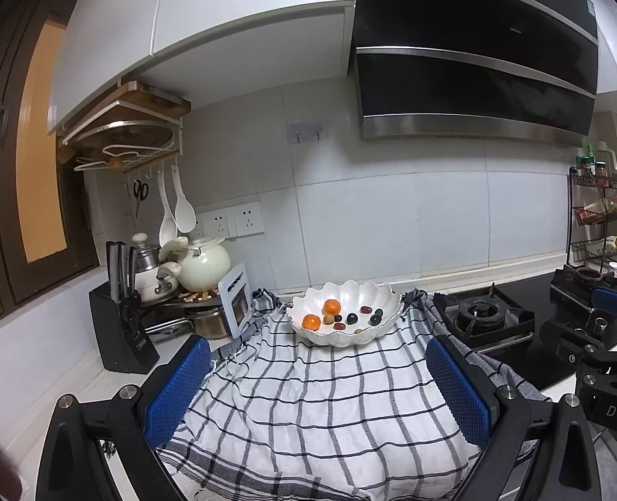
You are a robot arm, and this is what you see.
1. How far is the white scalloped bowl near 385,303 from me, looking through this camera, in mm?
657 mm
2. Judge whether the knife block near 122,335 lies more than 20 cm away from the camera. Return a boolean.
true
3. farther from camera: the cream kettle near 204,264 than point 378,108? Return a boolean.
true
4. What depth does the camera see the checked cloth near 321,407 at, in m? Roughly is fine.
0.38 m
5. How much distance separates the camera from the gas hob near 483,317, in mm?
451 mm
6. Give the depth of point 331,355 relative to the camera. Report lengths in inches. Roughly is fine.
21 in
